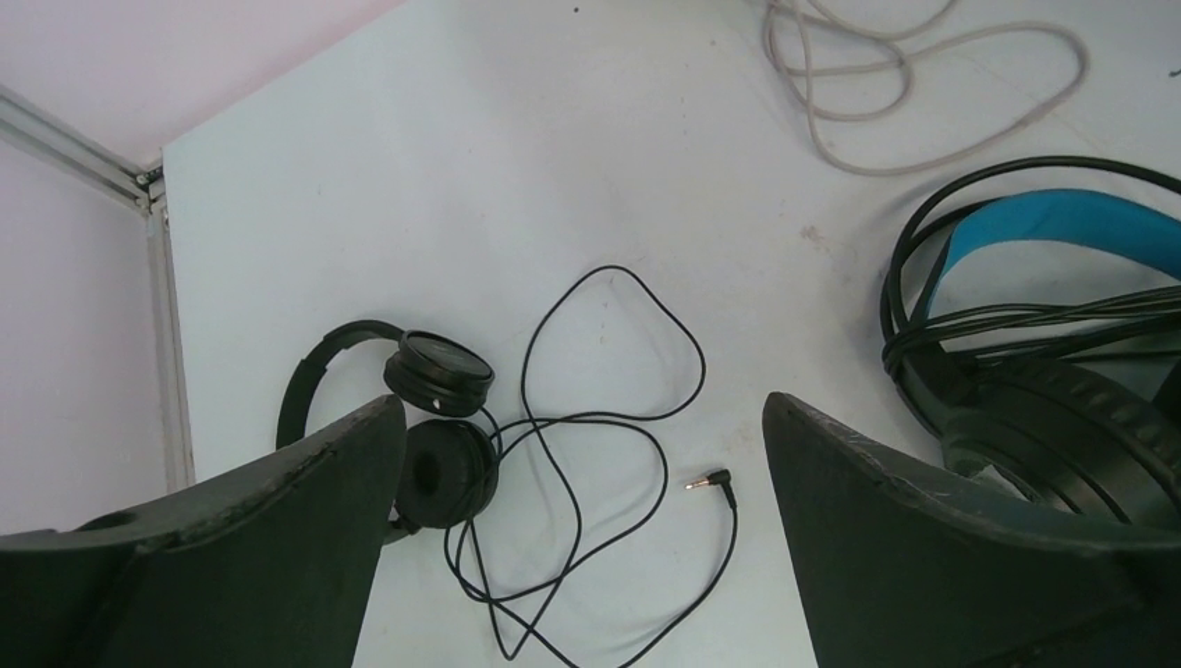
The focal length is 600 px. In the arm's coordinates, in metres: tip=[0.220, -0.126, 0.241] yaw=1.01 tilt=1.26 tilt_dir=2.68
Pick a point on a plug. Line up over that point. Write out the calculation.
Plug: pixel (710, 482)
Where the gripper would land: (700, 498)
Error right in the picture ≈ 0.008 m
Error up in the picture ≈ 0.008 m
Picture right, in the arm's axes = (cos(yaw), sin(yaw)) = (cos(1.01), sin(1.01)) = (0.532, 0.847)
Picture up, in the arm's axes = (-sin(yaw), cos(yaw)) = (-0.847, 0.532)
Move = error right * picture right + error up * picture up = 0.008 * (0.532, 0.847) + 0.008 * (-0.847, 0.532) = (-0.003, 0.011) m
Target = tip + move = (0.220, -0.126) + (-0.003, 0.011) = (0.217, -0.115) m
Distance to move = sqrt((-0.003)^2 + 0.011^2) = 0.011 m
Lined up before the move (within 0.02 m)? 0.011 < 0.02, so yes
